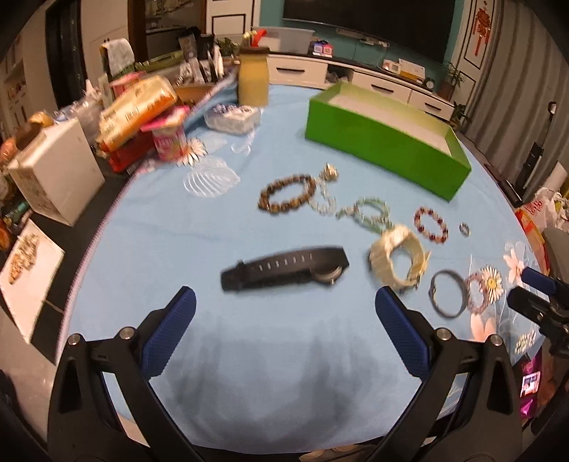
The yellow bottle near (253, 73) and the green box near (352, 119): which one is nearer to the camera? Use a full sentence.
Comparing the yellow bottle near (253, 73) and the green box near (352, 119), the smaller distance from the camera belongs to the green box.
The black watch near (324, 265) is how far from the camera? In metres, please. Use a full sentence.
From the lens, the black watch near (324, 265) is about 0.177m away.
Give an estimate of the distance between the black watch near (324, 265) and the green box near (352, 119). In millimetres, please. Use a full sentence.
A straight line from the black watch near (324, 265) to the green box near (352, 119) would be 225mm long.
